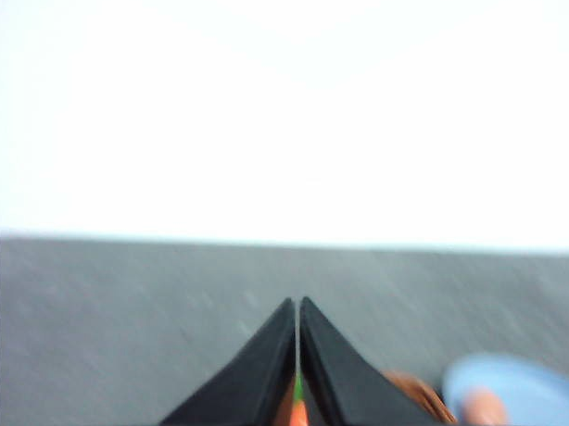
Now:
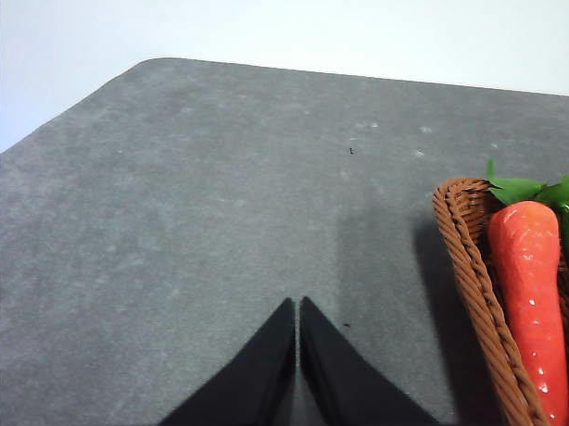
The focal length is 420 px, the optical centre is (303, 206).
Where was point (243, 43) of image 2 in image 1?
[76, 216]
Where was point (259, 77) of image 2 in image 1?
[93, 247]
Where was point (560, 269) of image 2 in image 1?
out of view
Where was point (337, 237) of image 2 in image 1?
out of view
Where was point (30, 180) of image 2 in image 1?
out of view
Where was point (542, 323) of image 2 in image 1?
out of view
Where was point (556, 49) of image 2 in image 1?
[345, 209]
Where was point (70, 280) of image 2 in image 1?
out of view
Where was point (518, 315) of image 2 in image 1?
out of view
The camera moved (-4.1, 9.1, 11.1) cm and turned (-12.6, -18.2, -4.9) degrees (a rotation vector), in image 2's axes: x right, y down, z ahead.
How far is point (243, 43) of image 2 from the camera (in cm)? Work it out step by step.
Match in image 1: (76, 216)
Lens distortion: small
Without the rotation = (76, 216) rotated by (12.6, 18.2, 4.9) degrees = (228, 113)
Disparity in y = 113 - 43 = 70 px
Pixels from centre = 113 - 206 = -93 px
Depth = (focal length * move down - pixels from centre * move ahead) / disparity = (420 * 9.1 - (-93) * 11.1) / 70 = (3822 - (-1032.3)) / 70 = 4854.3 / 70 = 69.3 cm
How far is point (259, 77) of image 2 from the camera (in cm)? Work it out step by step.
Match in image 1: (93, 247)
Lens distortion: small
Without the rotation = (93, 247) rotated by (12.6, 18.2, 4.9) degrees = (242, 143)
Disparity in y = 143 - 77 = 66 px
Pixels from centre = 143 - 206 = -63 px
Depth = (focal length * move down - pixels from centre * move ahead) / disparity = (420 * 9.1 - (-63) * 11.1) / 66 = (3822 - (-699.3)) / 66 = 4521.3 / 66 = 68.5 cm
